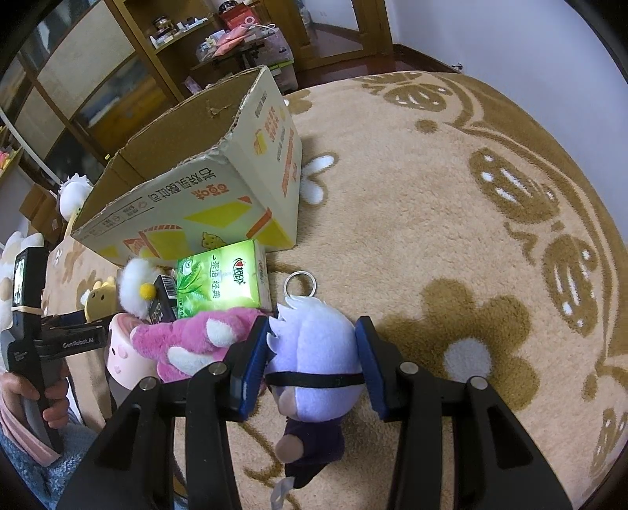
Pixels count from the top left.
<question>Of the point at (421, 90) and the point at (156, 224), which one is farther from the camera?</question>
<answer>point at (421, 90)</answer>
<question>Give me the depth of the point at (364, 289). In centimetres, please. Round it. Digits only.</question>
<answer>17</answer>
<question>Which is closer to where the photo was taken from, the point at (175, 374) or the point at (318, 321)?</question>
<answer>point at (318, 321)</answer>
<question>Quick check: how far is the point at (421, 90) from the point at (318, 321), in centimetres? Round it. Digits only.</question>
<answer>35</answer>
